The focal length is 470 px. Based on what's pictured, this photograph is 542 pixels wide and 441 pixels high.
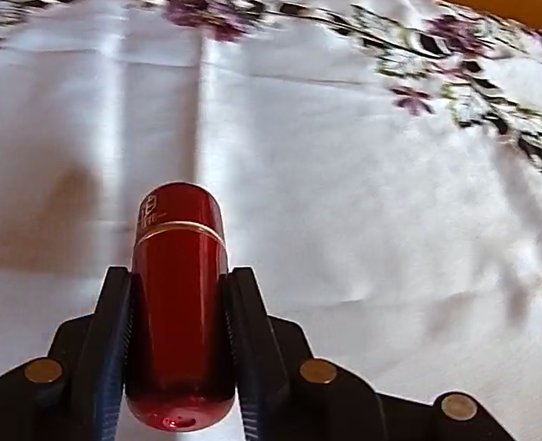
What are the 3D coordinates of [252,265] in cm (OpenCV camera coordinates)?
(-0.7, 1.7, 18.1)

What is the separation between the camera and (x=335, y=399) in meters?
0.079

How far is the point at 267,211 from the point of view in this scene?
0.200 metres

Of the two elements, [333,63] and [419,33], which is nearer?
[333,63]

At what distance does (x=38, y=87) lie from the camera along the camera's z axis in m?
0.214

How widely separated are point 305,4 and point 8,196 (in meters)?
0.260

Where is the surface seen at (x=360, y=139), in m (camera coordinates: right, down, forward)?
(0.048, -0.042, 0.246)

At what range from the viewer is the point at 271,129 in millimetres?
235

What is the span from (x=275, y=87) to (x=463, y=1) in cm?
34.2

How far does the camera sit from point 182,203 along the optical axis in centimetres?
13.2

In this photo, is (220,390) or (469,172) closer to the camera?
(220,390)

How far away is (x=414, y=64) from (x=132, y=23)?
0.194 meters

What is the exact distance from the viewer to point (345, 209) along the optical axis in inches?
8.38

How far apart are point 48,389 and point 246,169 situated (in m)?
0.153

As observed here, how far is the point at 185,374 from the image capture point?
96 millimetres

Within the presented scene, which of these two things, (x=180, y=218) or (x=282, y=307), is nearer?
(x=180, y=218)

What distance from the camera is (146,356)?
99mm

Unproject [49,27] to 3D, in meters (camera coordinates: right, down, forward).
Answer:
(-0.133, -0.117, 0.248)

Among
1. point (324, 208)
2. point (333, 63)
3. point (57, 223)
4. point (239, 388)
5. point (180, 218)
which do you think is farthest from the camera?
point (333, 63)

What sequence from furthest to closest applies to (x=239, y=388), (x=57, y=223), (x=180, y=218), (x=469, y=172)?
(x=469, y=172)
(x=57, y=223)
(x=180, y=218)
(x=239, y=388)

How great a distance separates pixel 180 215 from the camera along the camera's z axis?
12.8 cm

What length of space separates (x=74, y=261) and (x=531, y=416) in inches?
7.61

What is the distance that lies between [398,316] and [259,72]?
0.520ft
